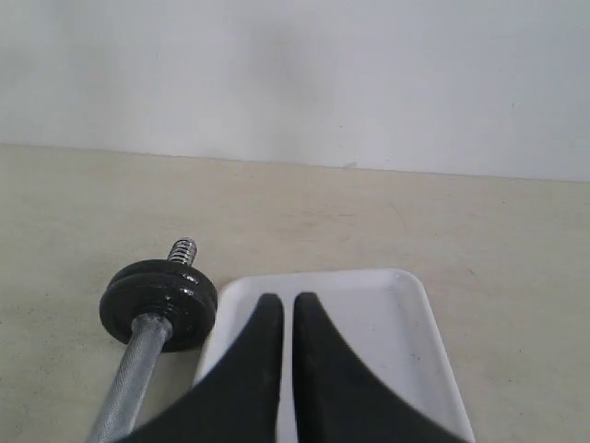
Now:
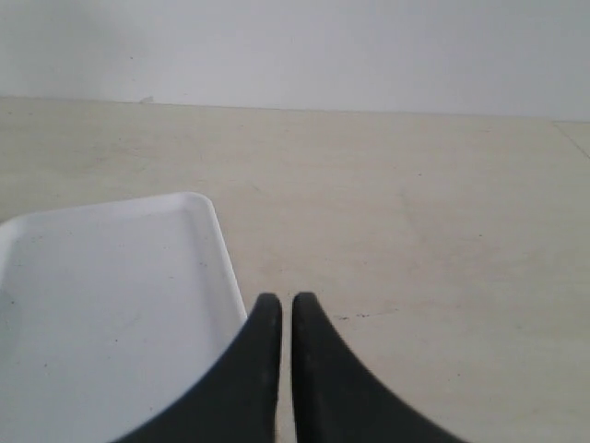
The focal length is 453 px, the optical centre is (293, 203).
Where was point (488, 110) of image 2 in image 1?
out of view
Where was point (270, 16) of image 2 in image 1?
[490, 83]
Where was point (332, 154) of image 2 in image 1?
[562, 236]
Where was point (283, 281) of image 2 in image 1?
[513, 396]
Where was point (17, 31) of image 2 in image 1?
[247, 106]
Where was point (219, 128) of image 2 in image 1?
[424, 197]
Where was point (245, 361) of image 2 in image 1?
on the gripper
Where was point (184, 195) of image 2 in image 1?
[392, 271]
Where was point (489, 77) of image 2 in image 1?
out of view
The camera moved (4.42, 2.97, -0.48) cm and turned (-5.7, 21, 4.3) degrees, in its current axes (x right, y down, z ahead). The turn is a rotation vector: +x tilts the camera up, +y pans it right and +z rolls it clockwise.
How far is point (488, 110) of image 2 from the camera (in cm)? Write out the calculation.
Same point in image 1: out of view, so can't triangulate
Depth by eye ≈ 67.8 cm
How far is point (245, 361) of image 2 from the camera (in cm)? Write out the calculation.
Same point in image 1: it moves with the camera, so can't triangulate
Depth by eye ≈ 8.3 cm
